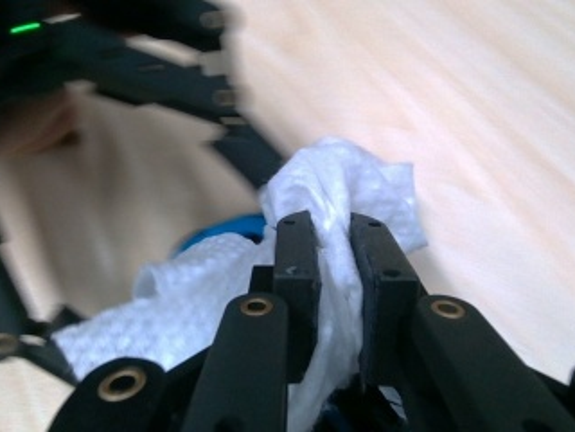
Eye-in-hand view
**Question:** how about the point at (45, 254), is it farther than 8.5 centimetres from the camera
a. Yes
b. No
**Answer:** a

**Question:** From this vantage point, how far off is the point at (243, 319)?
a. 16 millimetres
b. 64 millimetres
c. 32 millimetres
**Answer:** b

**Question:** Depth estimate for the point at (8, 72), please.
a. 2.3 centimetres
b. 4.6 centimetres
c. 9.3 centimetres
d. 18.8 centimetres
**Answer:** c

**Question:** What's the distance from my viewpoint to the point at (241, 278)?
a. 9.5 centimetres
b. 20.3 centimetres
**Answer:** a

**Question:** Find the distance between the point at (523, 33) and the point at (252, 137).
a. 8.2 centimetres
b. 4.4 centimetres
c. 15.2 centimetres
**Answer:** c

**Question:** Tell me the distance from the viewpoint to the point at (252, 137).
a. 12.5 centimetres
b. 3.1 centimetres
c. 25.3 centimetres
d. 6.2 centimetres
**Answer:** a

